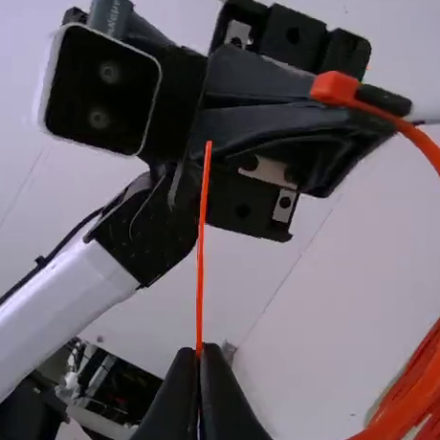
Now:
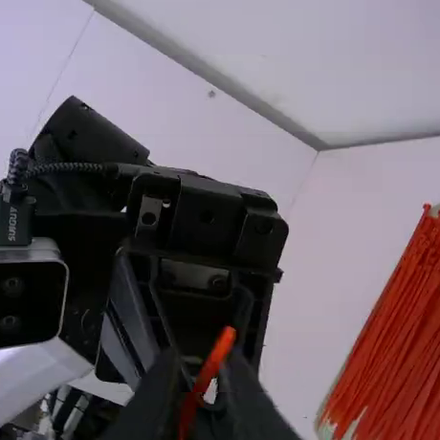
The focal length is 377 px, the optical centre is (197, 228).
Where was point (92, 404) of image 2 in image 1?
[117, 364]
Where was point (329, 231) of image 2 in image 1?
[394, 216]
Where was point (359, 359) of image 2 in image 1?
[424, 360]
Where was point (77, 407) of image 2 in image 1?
[102, 366]
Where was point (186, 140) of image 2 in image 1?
hidden
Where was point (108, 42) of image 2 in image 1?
out of view
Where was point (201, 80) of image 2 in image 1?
hidden
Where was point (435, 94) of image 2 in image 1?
out of view
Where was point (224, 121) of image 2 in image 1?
hidden
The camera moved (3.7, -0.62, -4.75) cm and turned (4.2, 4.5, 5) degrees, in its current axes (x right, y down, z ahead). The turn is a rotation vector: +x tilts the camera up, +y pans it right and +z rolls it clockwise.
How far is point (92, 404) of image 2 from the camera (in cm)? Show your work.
In image 1: (117, 364)
Lens distortion: small
Corrected for the turn = (117, 364) rotated by (-4.2, -4.5, -5) degrees = (97, 407)
Shift in x = 97 - 92 = 5 px, too small to triangulate
Estimated depth ≈ 177.2 cm
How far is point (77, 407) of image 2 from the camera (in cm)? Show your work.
In image 1: (102, 366)
Lens distortion: small
Corrected for the turn = (102, 366) rotated by (-4.2, -4.5, -5) degrees = (81, 411)
Shift in x = 81 - 77 = 4 px, too small to triangulate
Estimated depth ≈ 171.6 cm
